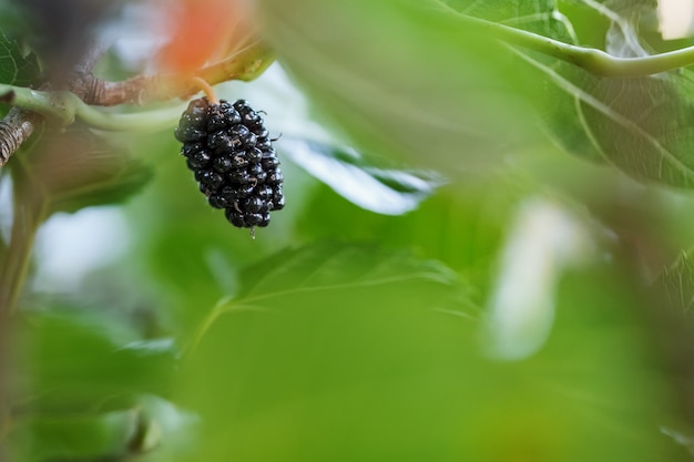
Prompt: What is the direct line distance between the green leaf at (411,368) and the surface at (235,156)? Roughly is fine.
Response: They're about 5 cm apart.

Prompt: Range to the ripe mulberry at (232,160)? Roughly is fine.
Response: It's roughly 18 cm from the lens.

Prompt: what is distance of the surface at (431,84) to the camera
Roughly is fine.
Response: 14 cm.

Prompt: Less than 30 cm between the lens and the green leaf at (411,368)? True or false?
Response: True

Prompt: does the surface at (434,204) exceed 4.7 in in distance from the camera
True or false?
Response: True

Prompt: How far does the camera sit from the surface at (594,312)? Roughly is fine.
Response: It's roughly 19 cm from the lens.

